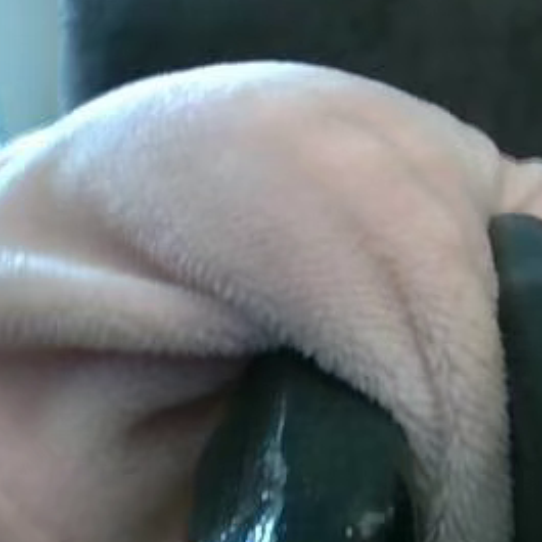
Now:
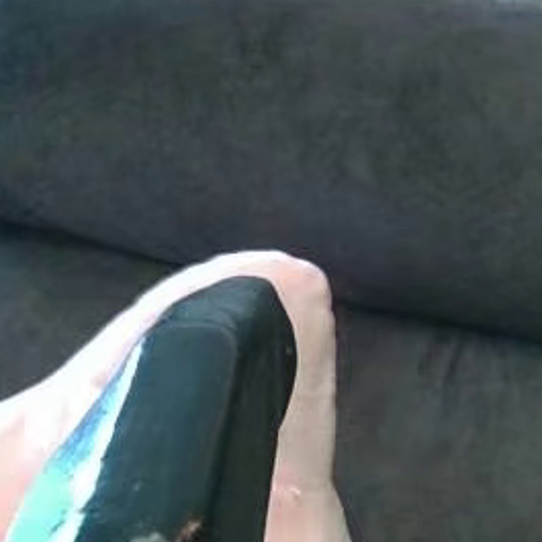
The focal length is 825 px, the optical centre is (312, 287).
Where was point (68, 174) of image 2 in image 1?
hidden
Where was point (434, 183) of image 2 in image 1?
out of view
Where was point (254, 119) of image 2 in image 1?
hidden
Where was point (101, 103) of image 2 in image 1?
hidden
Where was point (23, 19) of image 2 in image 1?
[146, 37]
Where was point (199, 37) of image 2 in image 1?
[312, 24]
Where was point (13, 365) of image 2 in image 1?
hidden
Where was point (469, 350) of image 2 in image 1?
out of view
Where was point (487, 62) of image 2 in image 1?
out of view
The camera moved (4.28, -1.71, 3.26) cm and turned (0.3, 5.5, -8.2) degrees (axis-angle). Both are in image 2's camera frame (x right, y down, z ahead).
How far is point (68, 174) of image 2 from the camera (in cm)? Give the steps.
In image 1: hidden, so can't triangulate
Depth ≈ 54.6 cm
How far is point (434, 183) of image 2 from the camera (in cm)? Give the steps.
In image 1: out of view, so can't triangulate
Depth ≈ 48.9 cm
